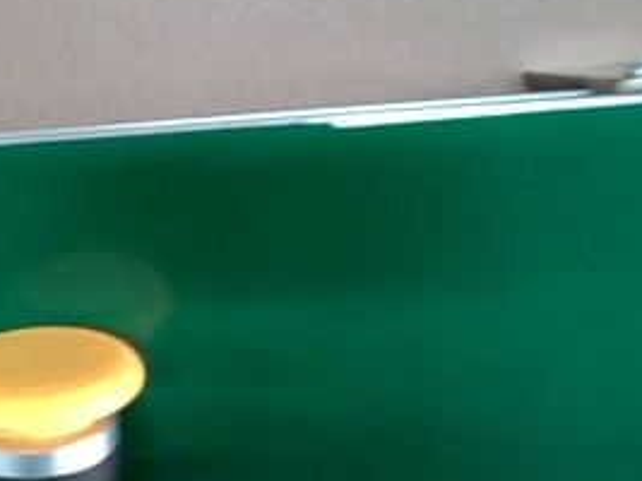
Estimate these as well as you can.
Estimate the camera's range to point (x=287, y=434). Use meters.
0.191
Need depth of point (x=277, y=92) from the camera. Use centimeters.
24.7
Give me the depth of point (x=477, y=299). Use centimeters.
18.6
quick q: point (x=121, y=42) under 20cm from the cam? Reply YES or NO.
NO
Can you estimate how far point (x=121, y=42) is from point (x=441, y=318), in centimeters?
11.8
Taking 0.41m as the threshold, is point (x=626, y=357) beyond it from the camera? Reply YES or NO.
NO
